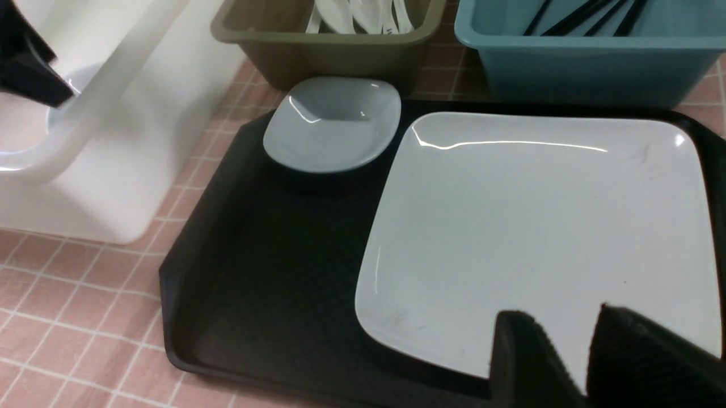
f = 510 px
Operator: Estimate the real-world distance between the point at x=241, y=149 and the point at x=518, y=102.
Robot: ~0.282 m.
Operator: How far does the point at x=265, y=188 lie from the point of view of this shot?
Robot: ~0.507 m.
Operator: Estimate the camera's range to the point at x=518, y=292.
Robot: ~0.396 m.
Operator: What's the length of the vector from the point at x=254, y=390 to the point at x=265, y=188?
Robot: ~0.197 m.
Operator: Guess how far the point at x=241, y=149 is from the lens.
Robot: ~0.524 m.
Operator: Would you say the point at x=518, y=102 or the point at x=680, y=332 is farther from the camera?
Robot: The point at x=518, y=102.
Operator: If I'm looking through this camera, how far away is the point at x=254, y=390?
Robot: ~0.392 m.
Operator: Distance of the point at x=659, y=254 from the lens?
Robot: ~0.392 m.
